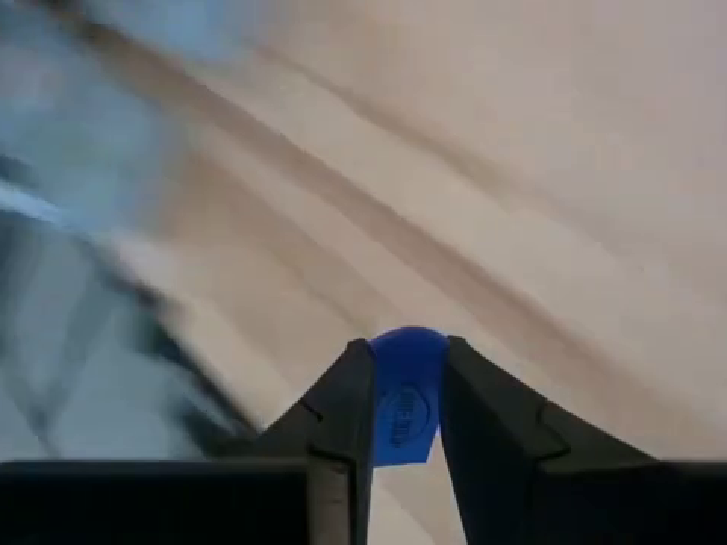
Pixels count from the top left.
Give me the difference in range between the surface at x=629, y=294 and the small blue eraser seen at x=403, y=397, the first being farther. [mm] -> ~126mm
Are the camera and the surface at x=347, y=359 separated by more than 40mm? -> Yes
what depth is the surface at x=673, y=212 at
[mm] -> ~214mm
What's the distance from my viewpoint to the surface at x=203, y=74? [mm] -> ~390mm
Any idea how far the small blue eraser seen at x=403, y=397 is from the surface at x=203, y=74? [mm] -> ~372mm
How much farther away does the surface at x=336, y=84 sit than the surface at x=449, y=109? [mm] -> ~44mm
Looking at this photo, what's the depth of the surface at x=374, y=321? [mm] -> ~295mm
